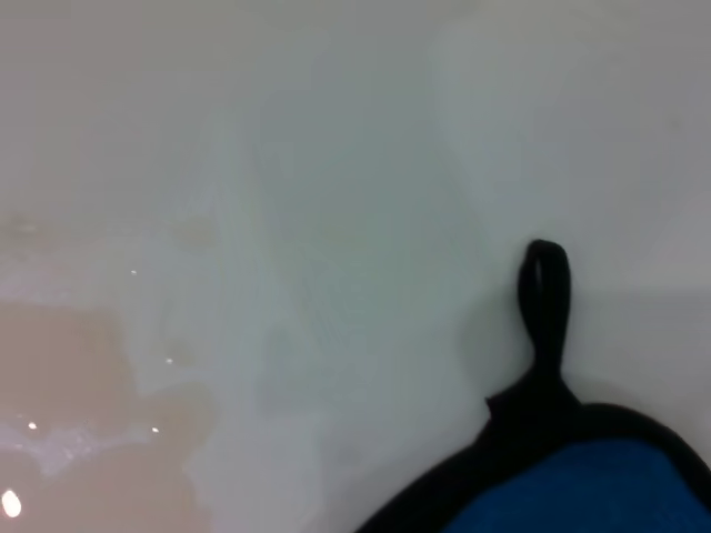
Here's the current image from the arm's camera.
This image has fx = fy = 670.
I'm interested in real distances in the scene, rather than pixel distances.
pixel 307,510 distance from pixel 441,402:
5.4 centimeters
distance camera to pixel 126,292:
21.3 centimeters
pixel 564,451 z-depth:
21.6 centimeters
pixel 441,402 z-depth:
21.7 centimeters
